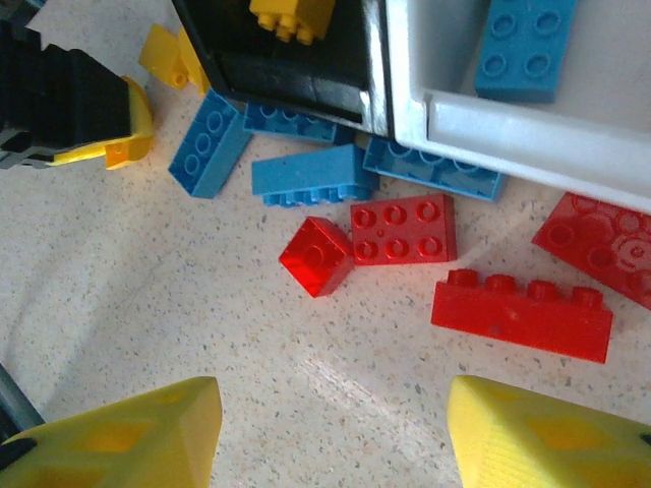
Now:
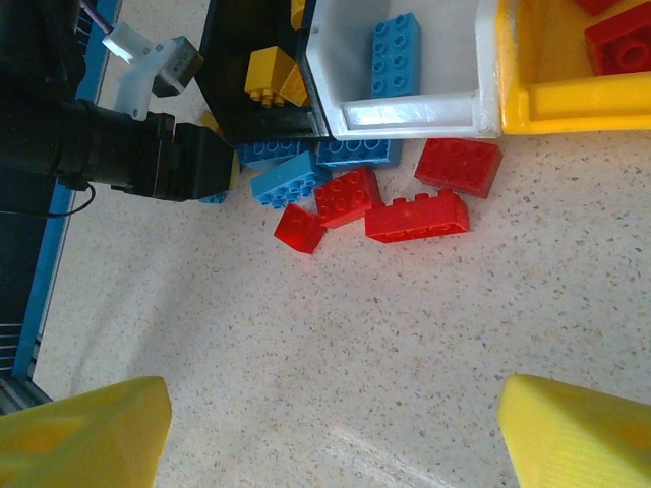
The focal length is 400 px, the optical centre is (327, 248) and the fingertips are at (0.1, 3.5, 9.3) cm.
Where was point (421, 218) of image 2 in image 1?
[534, 328]
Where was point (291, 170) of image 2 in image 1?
[320, 170]
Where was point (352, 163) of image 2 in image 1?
[424, 185]
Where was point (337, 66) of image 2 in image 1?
[434, 21]
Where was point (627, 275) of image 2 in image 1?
out of view
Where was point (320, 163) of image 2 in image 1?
[369, 168]
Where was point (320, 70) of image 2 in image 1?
[406, 25]
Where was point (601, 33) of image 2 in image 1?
out of view
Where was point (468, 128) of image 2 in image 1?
out of view
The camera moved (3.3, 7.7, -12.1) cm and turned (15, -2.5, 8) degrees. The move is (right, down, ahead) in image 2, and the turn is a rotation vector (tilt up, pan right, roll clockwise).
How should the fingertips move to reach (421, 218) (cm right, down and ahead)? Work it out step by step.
Same point in image 1: (534, 328)
Lens distortion: small
With the camera's turn undone = (534, 328) rotated by (-15, 2.5, -8) degrees = (593, 413)
Parallax in y = 413 - 218 = 195 px
Pixels from centre = 413 - 248 = 165 px
Depth = (focal length * move down - pixels from centre * move ahead) / parallax = (400 * 7.7 - 165 * (-12.1)) / 195 = (3080 - (-1996.5)) / 195 = 5076.5 / 195 = 26.0 cm
Right of the camera = (x - centre x) * depth / focal length = (421 - 327) * 26.0 / 400 = 6.1 cm
Down from the camera = (y - centre y) * depth / focal length = (218 - 248) * 26.0 / 400 = -1.9 cm
From the fingertips = (right, down, depth) - fingertips = (6.1, -1.9, 26.0) - (0.1, 3.5, 9.3) = (6.0, -5.4, 16.7) cm
Between the fingers? no
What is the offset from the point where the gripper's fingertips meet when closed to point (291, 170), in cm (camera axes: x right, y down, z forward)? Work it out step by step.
Same point in image 1: (320, 170)
Lens distortion: small
With the camera's turn undone = (320, 170) rotated by (-15, 2.5, -8) degrees = (334, 276)
Parallax in y = 276 - 170 = 106 px
Pixels from centre = 276 - 248 = 28 px
Depth = (focal length * move down - pixels from centre * move ahead) / parallax = (400 * 7.7 - 28 * (-12.1)) / 106 = (3080 - (-338.8)) / 106 = 3418.8 / 106 = 32.3 cm
Right of the camera = (x - centre x) * depth / focal length = (291 - 327) * 32.3 / 400 = -2.9 cm
Down from the camera = (y - centre y) * depth / focal length = (170 - 248) * 32.3 / 400 = -6.3 cm
From the fingertips = (right, down, depth) - fingertips = (-2.9, -6.3, 32.3) - (0.1, 3.5, 9.3) = (-3.0, -9.8, 23.0) cm
Between the fingers? no
